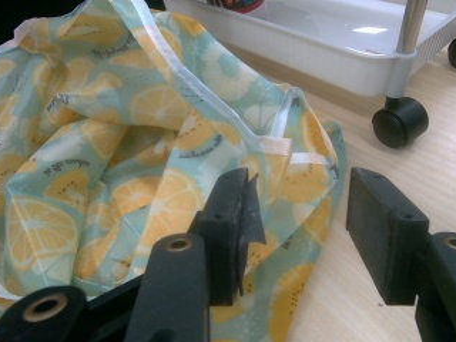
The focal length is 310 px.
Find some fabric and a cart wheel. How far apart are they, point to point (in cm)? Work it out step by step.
Fabric: at (123, 110), depth ≈ 22.9 cm
Cart wheel: at (399, 121), depth ≈ 23.4 cm
Offset in the image plane ≈ 20.7 cm
Depth offset = 23.4 - 22.9 = 0.5 cm
Straight-line distance = sqrt(offset in the image plane^2 + depth offset^2) = sqrt(20.7^2 + 0.5^2) = 20.7 cm
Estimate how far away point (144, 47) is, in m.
0.174
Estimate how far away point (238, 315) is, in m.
0.145
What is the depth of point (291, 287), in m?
0.157
